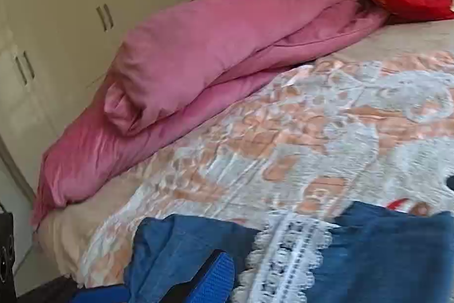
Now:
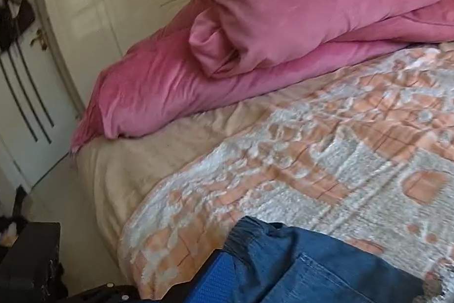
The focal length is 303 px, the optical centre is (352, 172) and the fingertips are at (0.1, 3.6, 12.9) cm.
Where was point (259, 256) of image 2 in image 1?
[151, 237]
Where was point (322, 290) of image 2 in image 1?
[194, 252]
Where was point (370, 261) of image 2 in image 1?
[228, 227]
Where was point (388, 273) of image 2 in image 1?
[240, 231]
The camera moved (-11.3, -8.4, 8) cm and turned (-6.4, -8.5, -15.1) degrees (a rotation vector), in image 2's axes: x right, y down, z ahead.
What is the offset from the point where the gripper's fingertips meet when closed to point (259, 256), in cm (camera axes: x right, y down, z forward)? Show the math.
Match in image 1: (151, 237)
Lens distortion: large, but it has little effect on this depth
Corrected for the turn = (151, 237) rotated by (6.4, 8.5, 15.1) degrees = (207, 155)
Shift in y = 155 - 256 = -101 px
Pixels from centre = 155 - 172 = -17 px
Depth = (focal length · move down - pixels from centre · move ahead) / shift = (303 · (-8.4) - (-17) · 8) / (-101) = (-2545.2 - (-136)) / (-101) = -2409.2 / (-101) = 23.9 cm
Right of the camera ≈ -7.8 cm
Down from the camera ≈ 7.1 cm
From the fingertips = (right, down, depth) - fingertips = (-7.8, 7.1, 23.9) - (0.1, 3.6, 12.9) = (-7.9, 3.5, 11.0) cm
Between the fingers? no
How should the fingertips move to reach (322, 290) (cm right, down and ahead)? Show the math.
Match in image 1: (194, 252)
Lens distortion: large, but it has little effect on this depth
Corrected for the turn = (194, 252) rotated by (6.4, 8.5, 15.1) degrees = (239, 179)
Shift in y = 179 - 290 = -111 px
Pixels from centre = 179 - 172 = 7 px
Depth = (focal length · move down - pixels from centre · move ahead) / shift = (303 · (-8.4) - 7 · 8) / (-111) = (-2545.2 - 56) / (-111) = -2601.2 / (-111) = 23.4 cm
Right of the camera ≈ -2.5 cm
Down from the camera ≈ 9.8 cm
From the fingertips = (right, down, depth) - fingertips = (-2.5, 9.8, 23.4) - (0.1, 3.6, 12.9) = (-2.6, 6.2, 10.5) cm
Between the fingers? no
